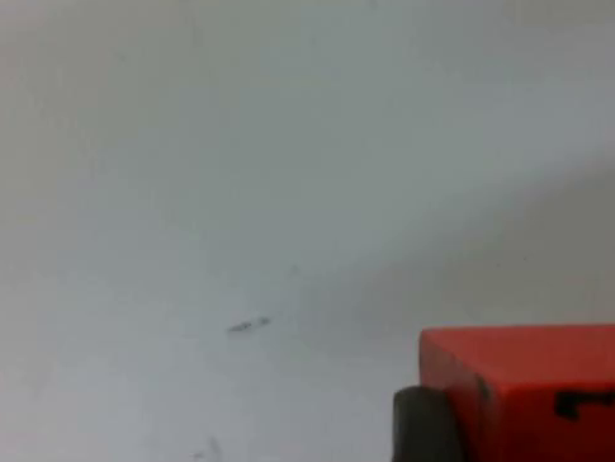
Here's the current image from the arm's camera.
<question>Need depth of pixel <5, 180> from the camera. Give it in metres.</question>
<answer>0.220 m</answer>
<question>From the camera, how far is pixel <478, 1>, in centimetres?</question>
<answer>22.1 cm</answer>
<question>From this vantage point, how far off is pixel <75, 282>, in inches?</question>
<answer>8.7 in</answer>
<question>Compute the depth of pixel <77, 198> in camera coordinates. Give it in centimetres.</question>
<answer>22.0 cm</answer>
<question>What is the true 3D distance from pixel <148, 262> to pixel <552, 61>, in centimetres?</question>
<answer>12.9 cm</answer>
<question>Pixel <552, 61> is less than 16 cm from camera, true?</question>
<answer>No</answer>
